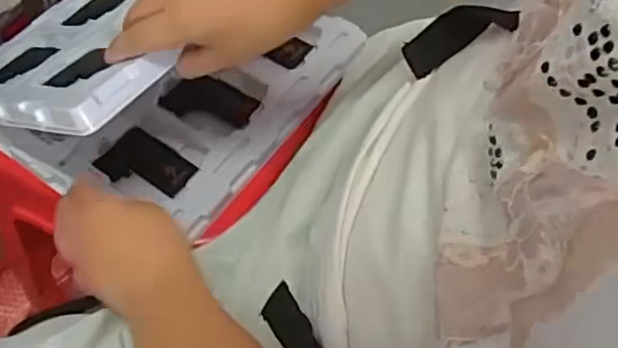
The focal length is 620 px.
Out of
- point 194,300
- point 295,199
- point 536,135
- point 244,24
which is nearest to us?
point 536,135

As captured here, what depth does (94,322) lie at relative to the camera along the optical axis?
372 millimetres

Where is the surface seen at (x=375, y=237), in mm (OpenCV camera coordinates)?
(32, 32, 319)

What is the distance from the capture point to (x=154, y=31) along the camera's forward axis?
0.387 metres

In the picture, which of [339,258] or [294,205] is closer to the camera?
[339,258]

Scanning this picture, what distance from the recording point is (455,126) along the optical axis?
0.972 ft

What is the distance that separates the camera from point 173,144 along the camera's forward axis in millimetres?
559

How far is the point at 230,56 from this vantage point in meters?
0.416

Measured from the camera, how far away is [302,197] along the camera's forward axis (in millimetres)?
424

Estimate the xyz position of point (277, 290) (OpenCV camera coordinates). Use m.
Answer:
(-0.020, 0.068, 0.360)

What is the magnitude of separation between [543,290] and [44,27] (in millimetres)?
562

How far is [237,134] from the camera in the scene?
560 mm

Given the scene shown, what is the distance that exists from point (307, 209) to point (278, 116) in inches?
7.66

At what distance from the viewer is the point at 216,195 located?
528 mm

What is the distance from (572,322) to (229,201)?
1.321 ft

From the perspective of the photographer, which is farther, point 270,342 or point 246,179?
point 246,179

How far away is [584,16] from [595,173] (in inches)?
1.66

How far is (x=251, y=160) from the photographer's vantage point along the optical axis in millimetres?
547

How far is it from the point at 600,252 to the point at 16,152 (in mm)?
508

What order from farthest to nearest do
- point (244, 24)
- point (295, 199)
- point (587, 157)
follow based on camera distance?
point (295, 199) → point (244, 24) → point (587, 157)

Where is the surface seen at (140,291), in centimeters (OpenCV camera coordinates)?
(-9.3, 6.4, 32.9)

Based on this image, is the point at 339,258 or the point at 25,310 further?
the point at 25,310
